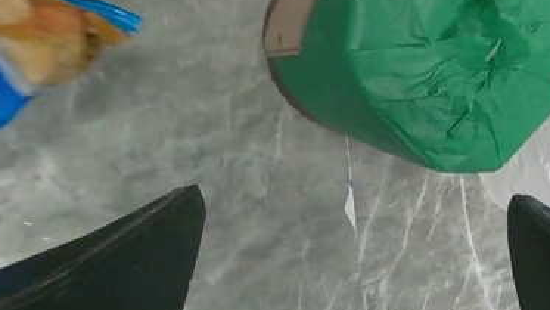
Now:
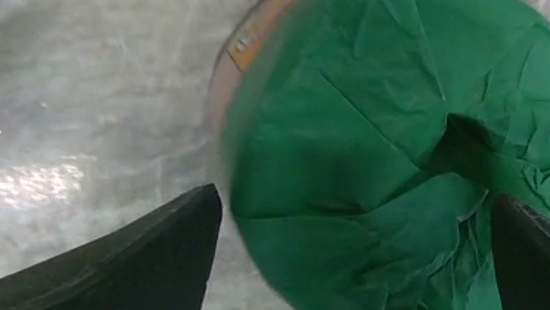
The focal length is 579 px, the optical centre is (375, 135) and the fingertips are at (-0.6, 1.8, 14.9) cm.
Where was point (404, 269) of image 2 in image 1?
[459, 84]
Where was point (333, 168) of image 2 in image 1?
[410, 12]
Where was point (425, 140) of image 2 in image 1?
out of view
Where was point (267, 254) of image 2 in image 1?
[372, 78]
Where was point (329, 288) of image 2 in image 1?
[414, 97]
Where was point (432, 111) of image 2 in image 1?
out of view
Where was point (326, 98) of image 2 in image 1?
out of view
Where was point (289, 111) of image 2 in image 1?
out of view
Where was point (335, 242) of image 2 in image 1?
[415, 64]
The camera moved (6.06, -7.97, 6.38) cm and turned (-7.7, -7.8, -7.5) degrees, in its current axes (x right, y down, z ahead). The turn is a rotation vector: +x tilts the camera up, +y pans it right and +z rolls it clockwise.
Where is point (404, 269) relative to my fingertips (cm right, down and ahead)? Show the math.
Same point in image 1: (459, 84)
Lens distortion: small
Corrected for the turn = (459, 84) rotated by (7.7, 7.8, 7.5) degrees = (556, 19)
Shift in y = 19 - 269 = -250 px
Pixels from centre = 19 - 135 = -116 px
Depth = (focal length * move down - pixels from centre * move ahead) / shift = (579 * (-7.97) - (-116) * 6.38) / (-250) = (-4614.63 - (-740.08)) / (-250) = -3874.55 / (-250) = 15.5 cm
Right of the camera = (x - centre x) * depth / focal length = (404 - 375) * 15.5 / 579 = 0.8 cm
Down from the camera = (y - centre y) * depth / focal length = (269 - 135) * 15.5 / 579 = 3.6 cm
Offset = (right, down, depth) - fingertips = (0.8, 3.6, 15.5) - (-0.6, 1.8, 14.9) = (1.4, 1.8, 0.6) cm
Between the fingers? maybe
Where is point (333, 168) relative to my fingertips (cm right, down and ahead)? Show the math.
Same point in image 1: (410, 12)
Lens distortion: small
Corrected for the turn = (410, 12) rotated by (7.7, 7.8, 7.5) degrees = (515, -64)
Shift in y = -64 - 168 = -232 px
Pixels from centre = -64 - 135 = -199 px
Depth = (focal length * move down - pixels from centre * move ahead) / shift = (579 * (-7.97) - (-199) * 6.38) / (-232) = (-4614.63 - (-1269.62)) / (-232) = -3345.01 / (-232) = 14.4 cm
Right of the camera = (x - centre x) * depth / focal length = (333 - 375) * 14.4 / 579 = -1.0 cm
Down from the camera = (y - centre y) * depth / focal length = (168 - 135) * 14.4 / 579 = 0.8 cm
Offset = (right, down, depth) - fingertips = (-1.0, 0.8, 14.4) - (-0.6, 1.8, 14.9) = (-0.4, -1.0, -0.5) cm
Between the fingers? yes
